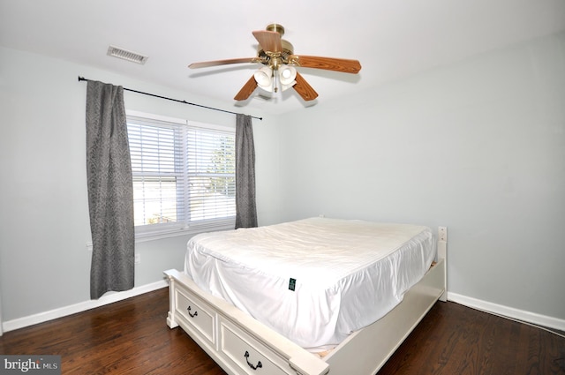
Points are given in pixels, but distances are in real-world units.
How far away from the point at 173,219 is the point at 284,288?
2.38m

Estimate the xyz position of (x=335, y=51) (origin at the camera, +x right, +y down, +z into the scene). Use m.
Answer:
(0.49, -1.25, 2.38)

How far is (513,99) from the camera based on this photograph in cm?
235

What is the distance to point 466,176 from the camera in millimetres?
2592

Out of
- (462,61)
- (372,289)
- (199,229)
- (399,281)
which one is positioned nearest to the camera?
(372,289)

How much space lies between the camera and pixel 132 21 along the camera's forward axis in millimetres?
1938

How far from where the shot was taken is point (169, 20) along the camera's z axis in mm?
1939

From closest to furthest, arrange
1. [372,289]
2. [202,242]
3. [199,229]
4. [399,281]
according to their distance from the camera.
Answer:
[372,289] < [399,281] < [202,242] < [199,229]

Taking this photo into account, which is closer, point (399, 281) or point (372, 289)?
point (372, 289)

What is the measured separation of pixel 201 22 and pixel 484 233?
314 cm

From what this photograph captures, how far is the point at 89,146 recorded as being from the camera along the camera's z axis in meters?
2.58

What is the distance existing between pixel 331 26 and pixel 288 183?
2.66 meters

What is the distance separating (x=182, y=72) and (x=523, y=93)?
3.30m

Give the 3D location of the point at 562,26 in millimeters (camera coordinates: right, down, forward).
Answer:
(2254, -1292, 2078)

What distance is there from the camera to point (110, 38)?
2154mm

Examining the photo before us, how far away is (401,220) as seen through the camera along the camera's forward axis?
3.06 meters

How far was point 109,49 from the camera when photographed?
232 centimetres

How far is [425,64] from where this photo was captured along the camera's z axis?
269 cm

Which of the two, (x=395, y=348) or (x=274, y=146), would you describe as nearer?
(x=395, y=348)

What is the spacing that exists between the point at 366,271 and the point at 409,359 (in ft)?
2.88

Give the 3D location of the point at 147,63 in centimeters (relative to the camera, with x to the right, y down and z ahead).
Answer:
(-135, -125, 259)

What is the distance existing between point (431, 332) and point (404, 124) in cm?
214
